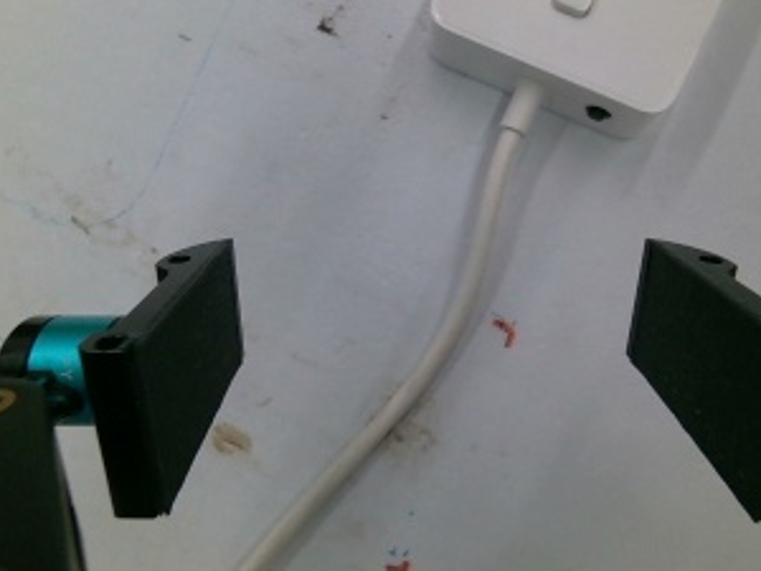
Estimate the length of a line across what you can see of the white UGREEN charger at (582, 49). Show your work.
Physical size ≈ 8.7 cm
Opposite edges: (432, 49), (698, 49)
Size in the image = 698 − 432 = 266 px
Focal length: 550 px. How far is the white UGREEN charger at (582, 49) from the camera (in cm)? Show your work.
Distance from the camera = focal length × physical size / size in the image = 550 × 8.7 / 266 = 18.0 cm
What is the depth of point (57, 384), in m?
0.077
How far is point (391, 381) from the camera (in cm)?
20.8
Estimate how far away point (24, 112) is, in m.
0.226
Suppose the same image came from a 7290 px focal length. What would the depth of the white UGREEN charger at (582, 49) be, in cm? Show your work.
Distance from the camera = focal length × physical size / size in the image = 7290 × 8.7 / 266 = 238.4 cm
